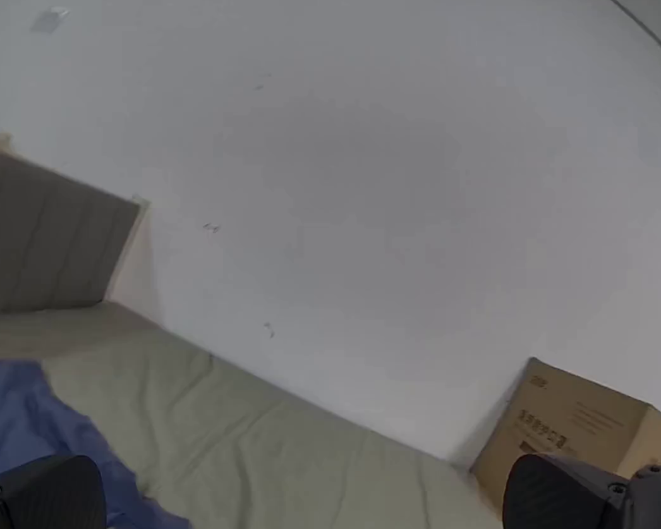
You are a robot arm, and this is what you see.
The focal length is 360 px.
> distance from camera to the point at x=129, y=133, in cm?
About 119.3 cm.
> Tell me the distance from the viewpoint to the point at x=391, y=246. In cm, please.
About 123.0 cm.
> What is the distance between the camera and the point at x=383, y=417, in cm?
About 120.0 cm.
